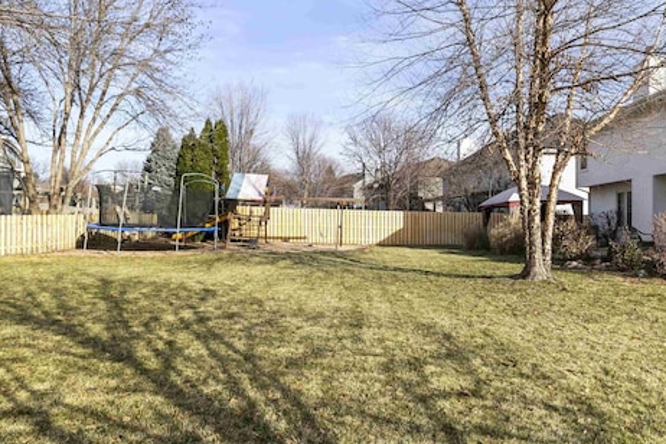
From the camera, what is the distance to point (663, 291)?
7228mm

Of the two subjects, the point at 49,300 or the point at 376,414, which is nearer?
the point at 376,414

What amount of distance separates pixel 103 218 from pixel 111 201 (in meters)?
0.60

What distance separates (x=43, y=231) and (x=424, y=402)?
1441 centimetres

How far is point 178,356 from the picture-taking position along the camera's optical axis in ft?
13.9

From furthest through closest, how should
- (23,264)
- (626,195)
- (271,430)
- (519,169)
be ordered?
(626,195)
(23,264)
(519,169)
(271,430)

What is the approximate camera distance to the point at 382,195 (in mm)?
35572

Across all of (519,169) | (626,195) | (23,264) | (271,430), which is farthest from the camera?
(626,195)

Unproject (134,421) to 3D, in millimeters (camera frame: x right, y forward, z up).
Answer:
(-1157, 2970, -1174)

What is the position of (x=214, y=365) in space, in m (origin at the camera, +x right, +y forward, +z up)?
(-0.94, 3.99, -1.14)

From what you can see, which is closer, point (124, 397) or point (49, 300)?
point (124, 397)

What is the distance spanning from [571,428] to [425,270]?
775 cm

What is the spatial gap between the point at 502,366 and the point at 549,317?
2146mm

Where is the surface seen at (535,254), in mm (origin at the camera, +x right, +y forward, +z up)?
(3529, 8378, -565)

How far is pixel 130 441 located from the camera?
2721mm

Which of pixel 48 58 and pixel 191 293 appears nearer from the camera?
pixel 191 293

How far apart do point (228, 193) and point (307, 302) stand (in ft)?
42.9

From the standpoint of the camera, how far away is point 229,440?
2742 millimetres

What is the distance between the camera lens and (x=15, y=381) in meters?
3.60

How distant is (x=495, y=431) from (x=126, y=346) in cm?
328

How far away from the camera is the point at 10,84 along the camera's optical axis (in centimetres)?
1475

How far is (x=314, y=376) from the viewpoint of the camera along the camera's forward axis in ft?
12.2

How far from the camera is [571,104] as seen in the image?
8.06 meters
